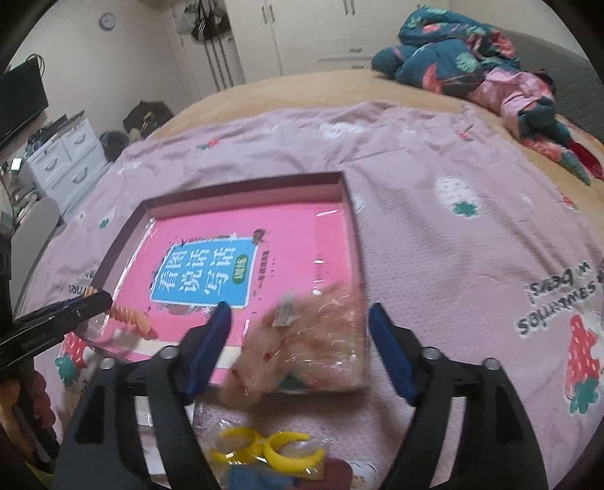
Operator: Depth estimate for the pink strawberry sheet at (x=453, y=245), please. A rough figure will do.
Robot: approx. 193 mm
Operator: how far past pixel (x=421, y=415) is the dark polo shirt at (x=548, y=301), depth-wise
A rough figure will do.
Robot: This photo doesn't show any dark polo shirt.
